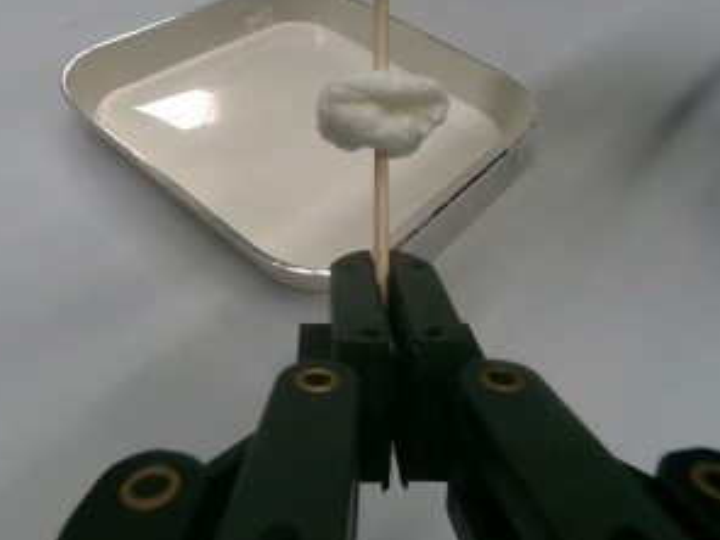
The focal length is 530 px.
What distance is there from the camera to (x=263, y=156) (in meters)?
0.202

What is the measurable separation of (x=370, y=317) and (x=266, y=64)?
0.633 feet

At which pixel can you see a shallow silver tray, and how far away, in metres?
[171,40], 0.225 metres

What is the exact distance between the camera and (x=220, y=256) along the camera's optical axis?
0.171 m

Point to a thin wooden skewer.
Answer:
(380, 203)

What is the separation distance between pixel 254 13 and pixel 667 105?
215 millimetres

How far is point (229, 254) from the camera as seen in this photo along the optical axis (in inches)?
6.81

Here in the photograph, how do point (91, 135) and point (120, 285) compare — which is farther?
point (91, 135)

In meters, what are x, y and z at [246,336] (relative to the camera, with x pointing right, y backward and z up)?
(-0.034, -0.154, -0.020)

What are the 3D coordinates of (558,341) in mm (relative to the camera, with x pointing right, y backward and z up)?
(63, -173, -23)

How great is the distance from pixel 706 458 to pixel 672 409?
0.115m

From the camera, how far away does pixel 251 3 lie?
0.251 meters

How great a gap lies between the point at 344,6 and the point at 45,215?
17.7 centimetres

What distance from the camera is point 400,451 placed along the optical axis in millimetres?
83

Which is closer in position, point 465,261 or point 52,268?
point 52,268

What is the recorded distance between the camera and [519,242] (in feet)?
0.653

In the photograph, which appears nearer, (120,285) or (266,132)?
(120,285)

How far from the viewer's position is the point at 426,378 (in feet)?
0.254

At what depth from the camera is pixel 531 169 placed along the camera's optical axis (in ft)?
0.749
